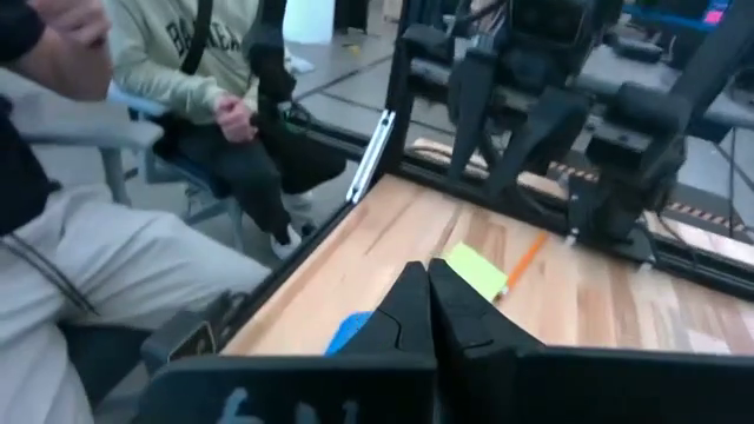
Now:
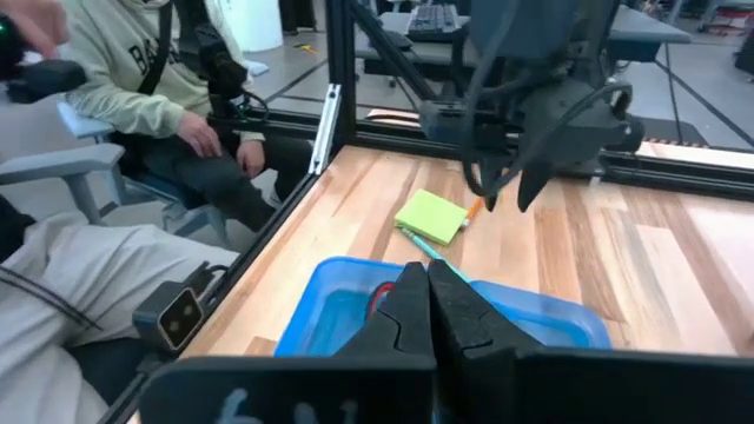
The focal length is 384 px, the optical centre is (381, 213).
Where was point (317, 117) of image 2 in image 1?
[363, 139]
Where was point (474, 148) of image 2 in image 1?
moved
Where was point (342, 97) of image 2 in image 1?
[394, 126]
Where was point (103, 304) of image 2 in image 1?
[107, 290]
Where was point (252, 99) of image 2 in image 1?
[300, 108]
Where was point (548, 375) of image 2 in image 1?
on the gripper
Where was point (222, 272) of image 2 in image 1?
[241, 299]
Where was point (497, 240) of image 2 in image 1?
[536, 318]
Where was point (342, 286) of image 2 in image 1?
hidden
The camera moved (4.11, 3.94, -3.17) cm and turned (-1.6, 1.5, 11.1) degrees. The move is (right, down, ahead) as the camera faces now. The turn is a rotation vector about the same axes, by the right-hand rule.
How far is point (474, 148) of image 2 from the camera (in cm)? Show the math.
Same point in image 1: it moved, so can't triangulate
Depth ≈ 32.1 cm
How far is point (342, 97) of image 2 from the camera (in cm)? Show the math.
Same point in image 1: (394, 126)
Lens distortion: small
With the camera's turn undone = (394, 126) rotated by (1.6, -1.5, -11.1) degrees = (366, 115)
Shift in x = 366 − 342 = 24 px
Pixels from centre = 366 − 381 = -15 px
Depth = (focal length × move right − pixels from centre × move ahead) / shift = (384 × 4.11 − (-15) × (-3.17)) / 24 = (1578.24 − 47.55) / 24 = 1530.69 / 24 = 63.8 cm
